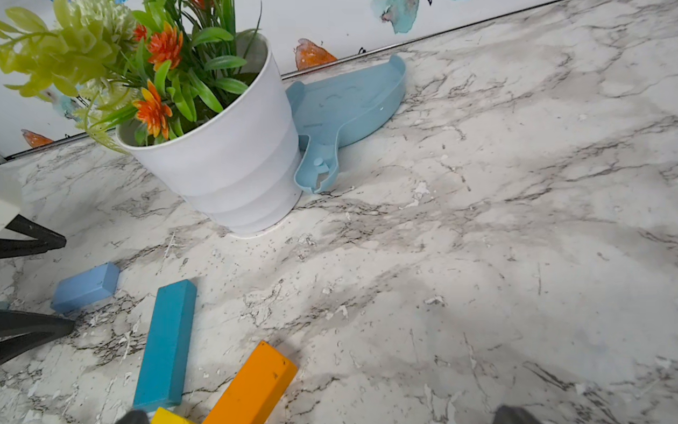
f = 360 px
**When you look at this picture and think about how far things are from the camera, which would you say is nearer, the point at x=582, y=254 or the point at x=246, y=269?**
the point at x=582, y=254

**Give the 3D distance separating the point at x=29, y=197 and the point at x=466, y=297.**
608 mm

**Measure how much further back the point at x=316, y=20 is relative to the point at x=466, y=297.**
232 mm

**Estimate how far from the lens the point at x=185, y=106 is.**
234 mm

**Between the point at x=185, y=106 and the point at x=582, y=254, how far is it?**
264 mm

